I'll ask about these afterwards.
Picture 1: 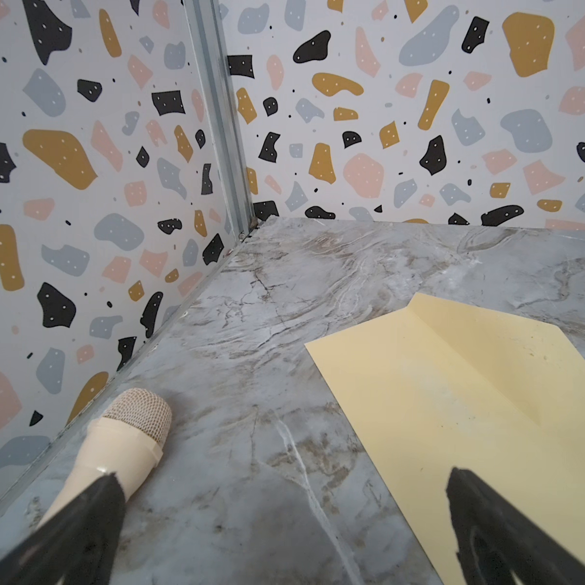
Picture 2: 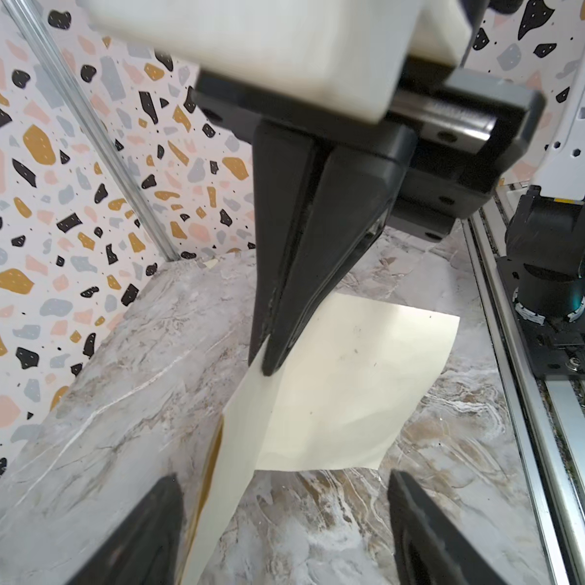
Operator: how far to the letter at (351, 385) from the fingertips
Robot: 108 millimetres.
